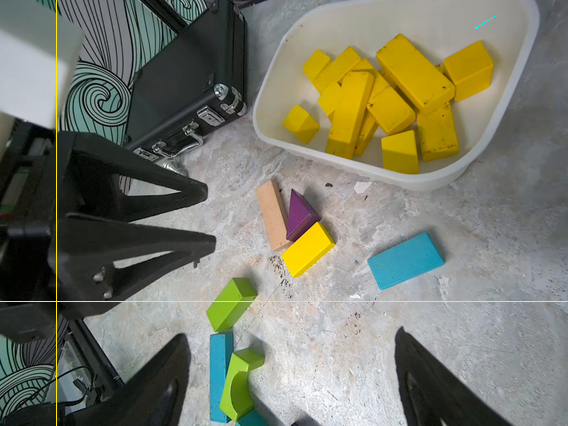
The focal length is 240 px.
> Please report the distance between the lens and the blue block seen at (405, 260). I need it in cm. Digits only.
22.1
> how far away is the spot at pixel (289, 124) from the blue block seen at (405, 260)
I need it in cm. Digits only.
20.1
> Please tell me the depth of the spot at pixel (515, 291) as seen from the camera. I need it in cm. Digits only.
18.9
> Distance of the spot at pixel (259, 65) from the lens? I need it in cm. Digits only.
41.9
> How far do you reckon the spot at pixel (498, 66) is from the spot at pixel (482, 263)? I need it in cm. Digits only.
16.3
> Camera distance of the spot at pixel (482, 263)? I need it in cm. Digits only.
20.3
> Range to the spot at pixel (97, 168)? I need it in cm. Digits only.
14.7
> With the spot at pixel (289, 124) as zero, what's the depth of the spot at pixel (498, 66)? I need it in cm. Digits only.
-9.9
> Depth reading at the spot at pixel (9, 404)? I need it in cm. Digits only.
54.3
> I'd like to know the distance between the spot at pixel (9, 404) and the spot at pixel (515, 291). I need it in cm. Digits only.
93.4
